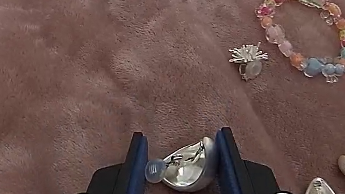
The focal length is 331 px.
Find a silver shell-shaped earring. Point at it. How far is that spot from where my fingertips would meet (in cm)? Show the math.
Where the fingertips would meet: pixel (175, 143), depth ≈ 13.1 cm
Silver shell-shaped earring: pixel (188, 164), depth ≈ 11.2 cm
Forward = object depth - fingertip depth = 11.2 - 13.1 = -1.9 cm
Right of the fingertips ≈ 0.5 cm
Down from the fingertips ≈ 0.3 cm
Distance = √(forward² + right² + down²) = √((-1.9)² + 0.5² + 0.3²) = 2.0 cm
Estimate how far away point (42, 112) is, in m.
0.14
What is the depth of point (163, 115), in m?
0.15
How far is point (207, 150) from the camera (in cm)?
11.4
